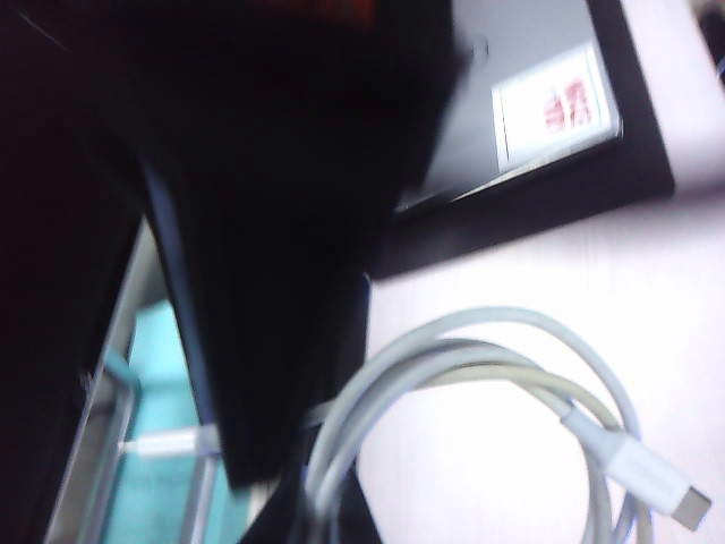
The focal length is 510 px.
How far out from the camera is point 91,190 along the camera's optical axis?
0.410 metres

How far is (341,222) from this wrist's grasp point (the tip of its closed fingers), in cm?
4.8

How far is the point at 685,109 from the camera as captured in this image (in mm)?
388

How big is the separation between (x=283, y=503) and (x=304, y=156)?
0.058 meters

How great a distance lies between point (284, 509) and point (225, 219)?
0.157ft

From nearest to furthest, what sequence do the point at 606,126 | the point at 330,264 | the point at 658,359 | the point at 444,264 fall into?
the point at 330,264 → the point at 658,359 → the point at 606,126 → the point at 444,264

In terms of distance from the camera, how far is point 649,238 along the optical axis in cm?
36.3

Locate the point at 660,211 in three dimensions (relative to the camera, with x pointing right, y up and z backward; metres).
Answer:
(0.205, 0.044, -0.367)

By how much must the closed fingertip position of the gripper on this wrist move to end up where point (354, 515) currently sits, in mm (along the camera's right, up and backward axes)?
(6, 0, 15)

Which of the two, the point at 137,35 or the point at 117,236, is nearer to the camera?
the point at 137,35

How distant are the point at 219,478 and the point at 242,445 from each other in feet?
1.034

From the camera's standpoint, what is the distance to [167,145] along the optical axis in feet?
0.253

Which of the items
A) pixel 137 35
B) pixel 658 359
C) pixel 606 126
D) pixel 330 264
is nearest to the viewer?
pixel 137 35

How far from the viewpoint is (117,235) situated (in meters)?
0.420

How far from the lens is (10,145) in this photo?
0.366m

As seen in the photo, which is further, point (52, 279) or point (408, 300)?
point (408, 300)

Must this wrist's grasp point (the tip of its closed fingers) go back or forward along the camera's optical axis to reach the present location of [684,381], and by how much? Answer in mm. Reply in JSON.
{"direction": "forward", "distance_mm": 217}

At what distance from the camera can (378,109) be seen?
0.305 feet

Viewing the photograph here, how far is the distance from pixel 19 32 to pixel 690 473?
55.1cm

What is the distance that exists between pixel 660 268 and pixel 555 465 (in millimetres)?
150

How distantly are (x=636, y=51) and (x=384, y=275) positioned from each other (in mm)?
290

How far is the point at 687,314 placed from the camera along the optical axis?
0.328 metres

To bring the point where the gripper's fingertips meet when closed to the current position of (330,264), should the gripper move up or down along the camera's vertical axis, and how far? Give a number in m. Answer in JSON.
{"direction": "up", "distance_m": 0.040}

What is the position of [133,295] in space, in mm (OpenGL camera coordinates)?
(-283, -26, -612)

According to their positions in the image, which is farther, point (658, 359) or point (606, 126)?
point (606, 126)

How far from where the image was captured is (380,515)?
1.296ft

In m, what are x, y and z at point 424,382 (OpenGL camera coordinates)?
(0.011, -0.024, -0.112)
